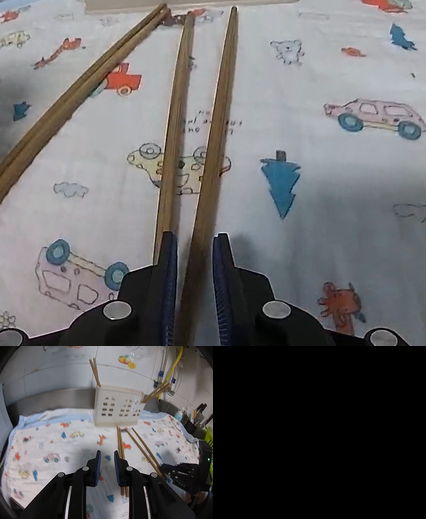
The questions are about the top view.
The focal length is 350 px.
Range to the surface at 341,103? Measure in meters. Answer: 0.179 meters
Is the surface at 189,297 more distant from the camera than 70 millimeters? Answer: yes
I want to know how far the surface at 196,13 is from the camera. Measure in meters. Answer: 0.249 meters
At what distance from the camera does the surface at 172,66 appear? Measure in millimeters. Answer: 215 millimeters
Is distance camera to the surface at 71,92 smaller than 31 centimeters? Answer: yes
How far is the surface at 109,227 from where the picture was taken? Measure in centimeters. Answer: 15.2 centimeters
